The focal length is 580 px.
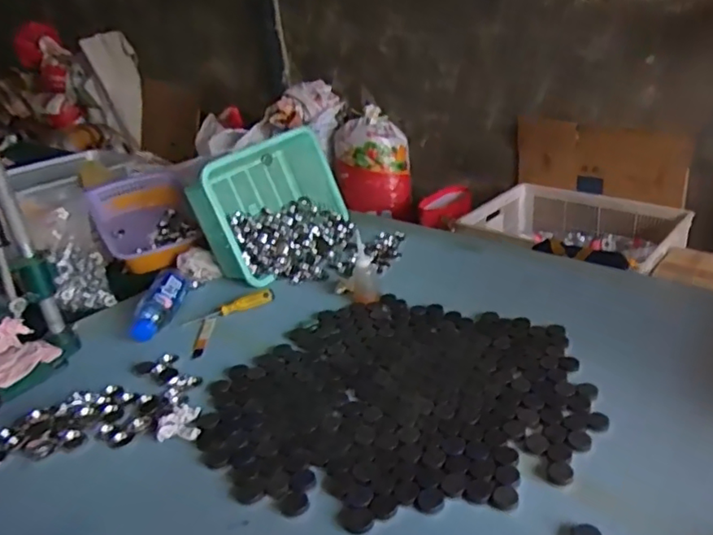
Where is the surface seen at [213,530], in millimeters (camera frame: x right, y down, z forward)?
(-176, 329, 757)

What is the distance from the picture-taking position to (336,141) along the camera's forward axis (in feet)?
9.500

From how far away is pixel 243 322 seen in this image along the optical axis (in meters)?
1.203

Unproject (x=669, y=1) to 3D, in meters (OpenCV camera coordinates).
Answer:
(1.085, -0.926, 1.873)

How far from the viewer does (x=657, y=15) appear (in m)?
1.912

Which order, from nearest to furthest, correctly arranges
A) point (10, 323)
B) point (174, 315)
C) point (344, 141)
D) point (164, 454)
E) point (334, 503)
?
point (334, 503) < point (164, 454) < point (10, 323) < point (174, 315) < point (344, 141)

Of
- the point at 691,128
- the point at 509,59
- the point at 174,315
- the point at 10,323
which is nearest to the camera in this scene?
the point at 10,323

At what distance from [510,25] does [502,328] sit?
1.685 meters

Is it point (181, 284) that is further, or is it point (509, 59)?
point (509, 59)

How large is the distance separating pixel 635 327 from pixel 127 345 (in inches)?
37.58

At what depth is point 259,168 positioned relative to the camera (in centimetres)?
153.2

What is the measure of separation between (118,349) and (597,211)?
6.218ft

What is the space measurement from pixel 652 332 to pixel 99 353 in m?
1.031

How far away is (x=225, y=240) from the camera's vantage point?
1.306 meters

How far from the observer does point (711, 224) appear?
2.055 meters

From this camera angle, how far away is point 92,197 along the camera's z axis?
1.540 m

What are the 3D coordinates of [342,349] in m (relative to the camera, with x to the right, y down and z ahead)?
(-0.022, 0.148, 1.065)

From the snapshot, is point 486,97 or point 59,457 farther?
point 486,97

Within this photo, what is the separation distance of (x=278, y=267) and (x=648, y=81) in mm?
1605

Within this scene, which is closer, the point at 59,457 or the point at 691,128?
the point at 59,457

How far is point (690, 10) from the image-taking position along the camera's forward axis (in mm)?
1845

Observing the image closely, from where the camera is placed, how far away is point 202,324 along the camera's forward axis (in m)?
1.213

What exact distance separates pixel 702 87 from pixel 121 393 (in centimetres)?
205.2
